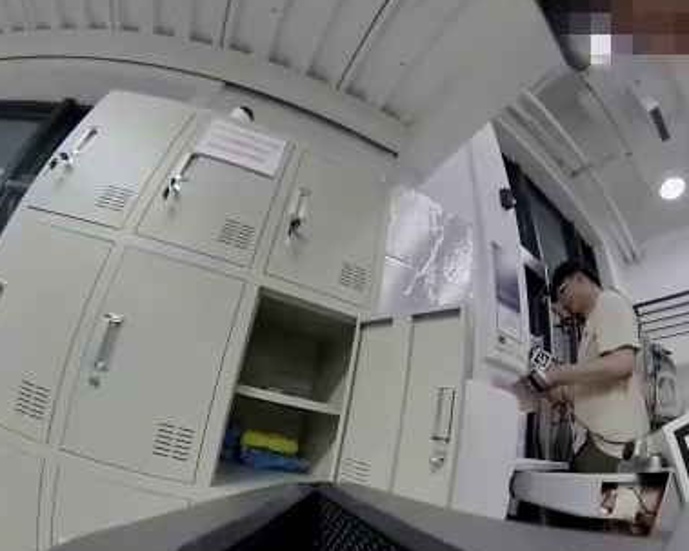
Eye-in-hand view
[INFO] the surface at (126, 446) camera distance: 0.329 meters
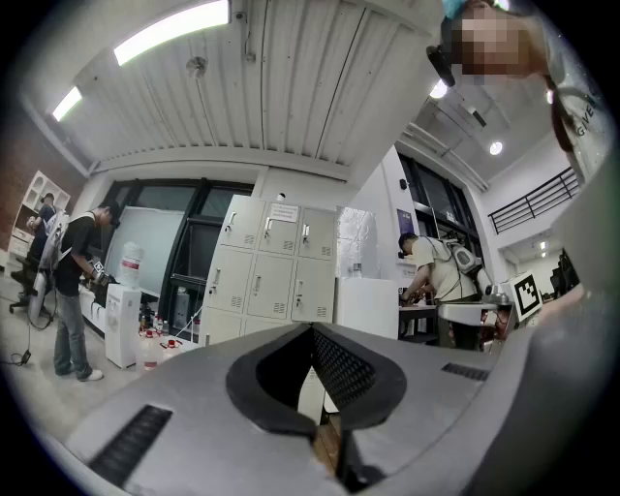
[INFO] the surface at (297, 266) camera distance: 1.048 meters
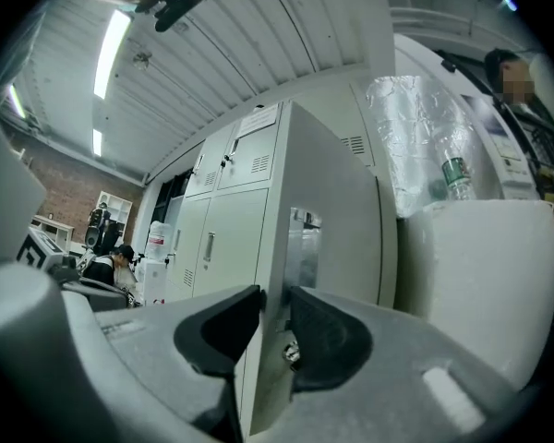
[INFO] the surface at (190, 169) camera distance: 2.643 meters
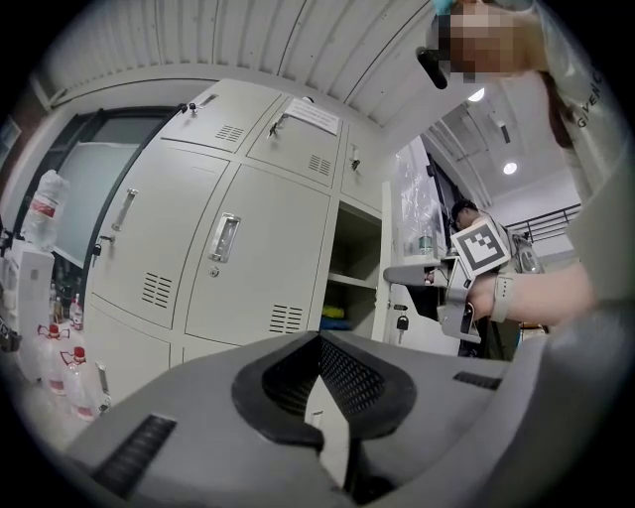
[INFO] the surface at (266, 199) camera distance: 0.346 meters
